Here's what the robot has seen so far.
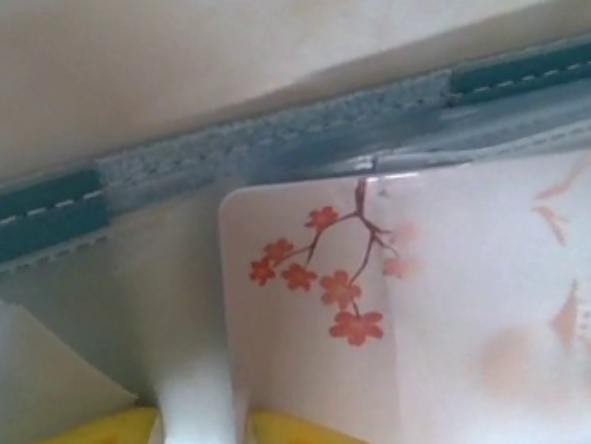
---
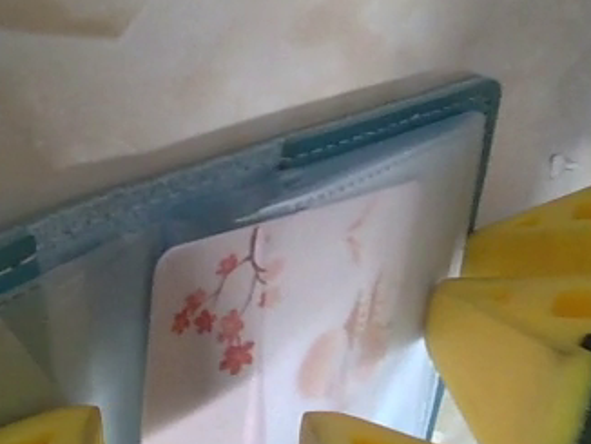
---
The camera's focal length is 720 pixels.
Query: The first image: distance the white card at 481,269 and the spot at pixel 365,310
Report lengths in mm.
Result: around 15 mm
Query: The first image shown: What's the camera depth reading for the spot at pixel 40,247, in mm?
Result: around 79 mm
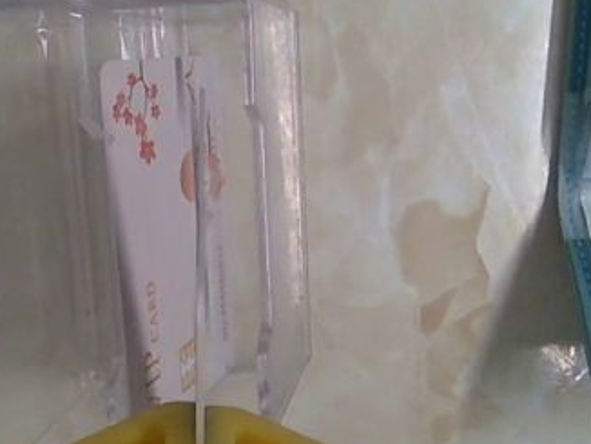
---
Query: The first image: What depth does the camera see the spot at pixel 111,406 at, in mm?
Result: around 90 mm
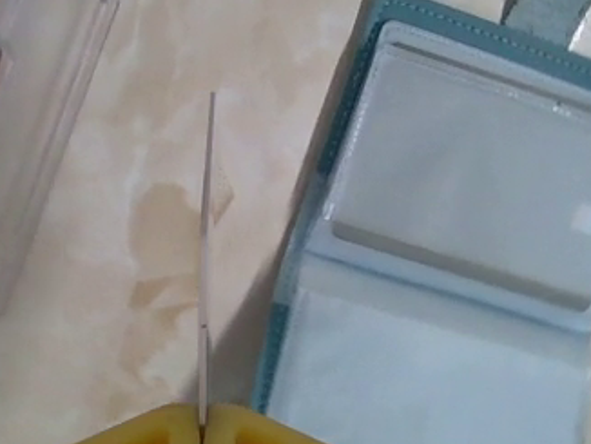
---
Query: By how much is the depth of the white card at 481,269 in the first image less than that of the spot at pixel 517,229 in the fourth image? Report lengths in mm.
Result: 132 mm
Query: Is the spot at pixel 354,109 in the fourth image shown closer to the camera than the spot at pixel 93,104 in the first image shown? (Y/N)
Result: N
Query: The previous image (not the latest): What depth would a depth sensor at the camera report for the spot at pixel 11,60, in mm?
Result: around 180 mm
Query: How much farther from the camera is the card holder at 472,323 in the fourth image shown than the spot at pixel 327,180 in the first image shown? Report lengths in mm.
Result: 139 mm
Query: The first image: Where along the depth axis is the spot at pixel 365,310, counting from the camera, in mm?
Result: around 88 mm
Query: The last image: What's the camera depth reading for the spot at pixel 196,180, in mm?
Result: around 211 mm
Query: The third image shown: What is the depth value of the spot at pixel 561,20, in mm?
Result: around 204 mm
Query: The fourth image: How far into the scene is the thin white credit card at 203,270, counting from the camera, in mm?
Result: around 216 mm
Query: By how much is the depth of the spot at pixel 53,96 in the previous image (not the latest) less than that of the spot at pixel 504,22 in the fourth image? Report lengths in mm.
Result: 36 mm
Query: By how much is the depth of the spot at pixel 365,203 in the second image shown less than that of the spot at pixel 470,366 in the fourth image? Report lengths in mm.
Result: 107 mm
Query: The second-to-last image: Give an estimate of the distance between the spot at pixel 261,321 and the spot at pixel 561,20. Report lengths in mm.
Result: around 117 mm
